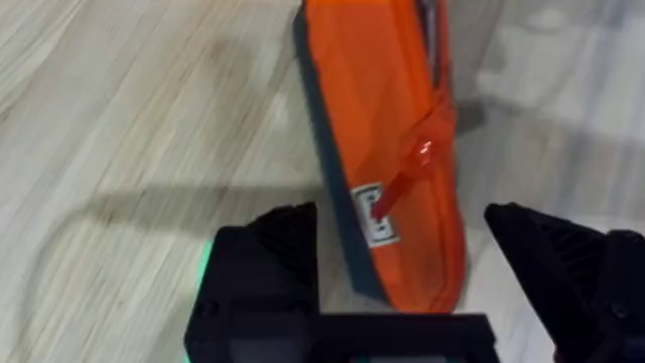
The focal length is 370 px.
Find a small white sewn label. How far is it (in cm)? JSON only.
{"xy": [379, 232], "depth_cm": 21.0}
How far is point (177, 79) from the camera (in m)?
0.247
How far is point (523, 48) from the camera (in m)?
0.309
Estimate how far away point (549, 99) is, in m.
0.308
